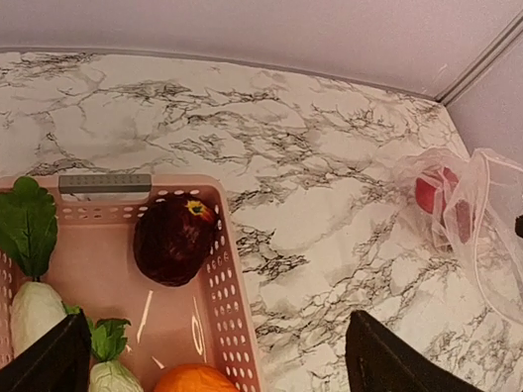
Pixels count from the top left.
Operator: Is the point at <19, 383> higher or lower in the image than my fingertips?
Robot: lower
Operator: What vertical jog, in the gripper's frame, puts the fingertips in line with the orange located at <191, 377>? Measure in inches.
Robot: 6.7 in down
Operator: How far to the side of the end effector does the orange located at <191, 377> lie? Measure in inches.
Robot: 0.8 in left
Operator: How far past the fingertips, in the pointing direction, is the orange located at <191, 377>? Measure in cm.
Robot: 7.5 cm
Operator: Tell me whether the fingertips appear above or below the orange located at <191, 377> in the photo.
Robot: above
